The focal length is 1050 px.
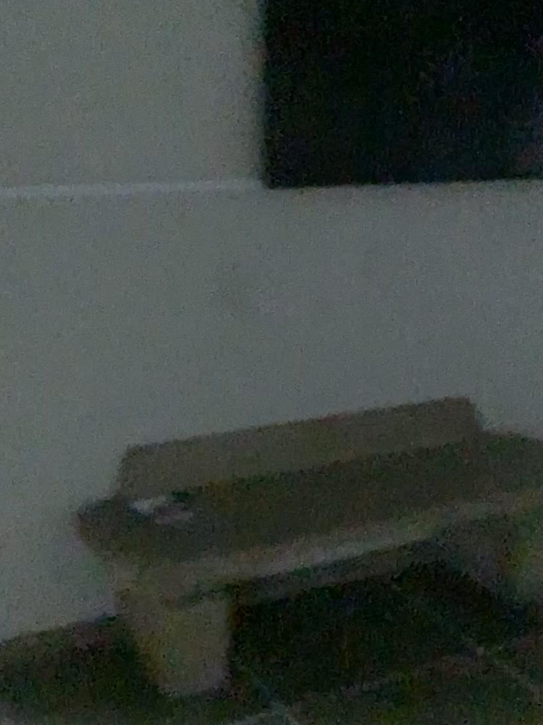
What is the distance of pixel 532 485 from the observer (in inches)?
135

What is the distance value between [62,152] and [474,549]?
75.4 inches

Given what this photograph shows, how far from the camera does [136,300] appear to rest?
10.4ft

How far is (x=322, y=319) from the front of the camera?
137 inches

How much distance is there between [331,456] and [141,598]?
0.87m

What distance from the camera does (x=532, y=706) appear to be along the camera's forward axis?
2993mm

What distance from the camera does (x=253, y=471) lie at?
134 inches

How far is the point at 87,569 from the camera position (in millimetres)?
3277

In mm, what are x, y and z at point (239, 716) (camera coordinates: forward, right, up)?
(2937, -88, -969)

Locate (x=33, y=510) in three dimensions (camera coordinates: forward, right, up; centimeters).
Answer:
(317, -71, -44)

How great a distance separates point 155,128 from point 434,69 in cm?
96

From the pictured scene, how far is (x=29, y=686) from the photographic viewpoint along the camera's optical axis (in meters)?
3.07

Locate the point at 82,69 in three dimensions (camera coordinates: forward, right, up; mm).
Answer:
(2943, -532, 824)

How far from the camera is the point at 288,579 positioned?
3.05 meters

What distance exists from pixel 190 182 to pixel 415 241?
2.80 feet

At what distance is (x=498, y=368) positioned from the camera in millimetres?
3865
